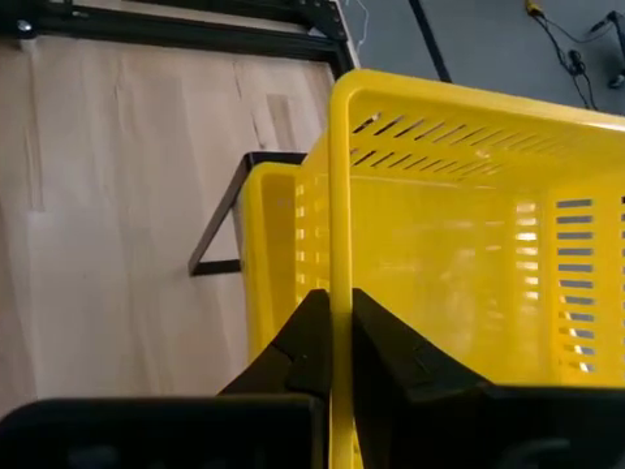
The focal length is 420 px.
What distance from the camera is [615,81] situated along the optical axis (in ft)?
7.372

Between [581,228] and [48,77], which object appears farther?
[48,77]

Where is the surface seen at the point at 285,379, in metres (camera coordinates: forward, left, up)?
(0.061, 0.004, -0.021)

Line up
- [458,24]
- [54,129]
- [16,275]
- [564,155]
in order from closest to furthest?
[564,155] → [16,275] → [54,129] → [458,24]

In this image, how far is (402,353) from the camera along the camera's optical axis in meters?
0.071

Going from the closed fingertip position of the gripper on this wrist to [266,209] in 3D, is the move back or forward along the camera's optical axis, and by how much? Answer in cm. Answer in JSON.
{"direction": "forward", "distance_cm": 4.9}

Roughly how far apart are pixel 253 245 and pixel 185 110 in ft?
0.921

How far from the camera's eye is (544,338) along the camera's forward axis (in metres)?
0.208

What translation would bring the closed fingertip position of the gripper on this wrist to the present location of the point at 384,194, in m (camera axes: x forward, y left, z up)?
(0.078, -0.025, 0.036)

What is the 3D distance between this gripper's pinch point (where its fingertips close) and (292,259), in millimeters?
53

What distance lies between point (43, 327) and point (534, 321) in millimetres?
304

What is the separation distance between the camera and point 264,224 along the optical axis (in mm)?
158

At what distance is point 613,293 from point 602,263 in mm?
14

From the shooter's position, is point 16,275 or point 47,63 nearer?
point 16,275

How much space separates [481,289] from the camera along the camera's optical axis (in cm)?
20.0

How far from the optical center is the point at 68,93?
1.138 ft

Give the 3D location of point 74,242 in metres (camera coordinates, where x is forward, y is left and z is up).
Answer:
(0.309, 0.179, -0.006)

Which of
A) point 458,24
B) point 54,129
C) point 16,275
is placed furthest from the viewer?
point 458,24

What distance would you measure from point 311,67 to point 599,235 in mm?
360

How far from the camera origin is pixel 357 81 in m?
0.111

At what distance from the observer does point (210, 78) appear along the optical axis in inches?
16.20

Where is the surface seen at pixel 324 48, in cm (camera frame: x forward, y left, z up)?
(47.1, -1.3, 20.7)

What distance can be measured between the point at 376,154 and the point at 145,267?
23.3 centimetres

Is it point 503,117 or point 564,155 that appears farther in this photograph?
point 564,155

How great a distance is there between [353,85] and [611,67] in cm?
282.0

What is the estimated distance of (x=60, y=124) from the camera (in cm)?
33.5

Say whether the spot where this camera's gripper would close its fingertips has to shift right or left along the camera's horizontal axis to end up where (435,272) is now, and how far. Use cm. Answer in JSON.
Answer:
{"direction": "right", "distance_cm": 4.9}
